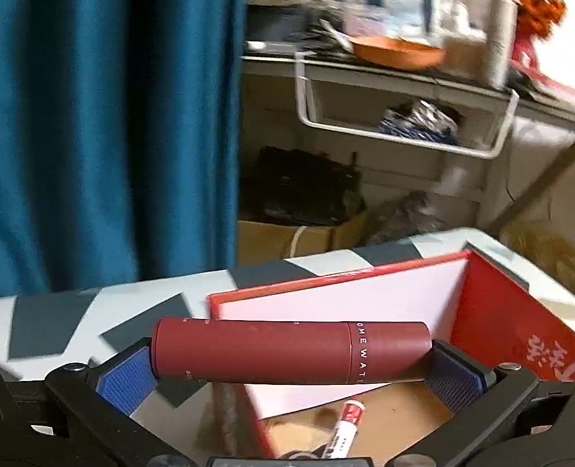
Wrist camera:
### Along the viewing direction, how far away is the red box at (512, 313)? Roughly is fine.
286 mm

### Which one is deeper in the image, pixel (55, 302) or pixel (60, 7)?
pixel (55, 302)

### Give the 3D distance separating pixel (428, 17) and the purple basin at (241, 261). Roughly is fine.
I can't spot any purple basin.

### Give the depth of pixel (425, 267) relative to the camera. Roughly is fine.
311 mm

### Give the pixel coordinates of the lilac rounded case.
The camera can't see the lilac rounded case from here.

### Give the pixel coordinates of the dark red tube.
(294, 351)

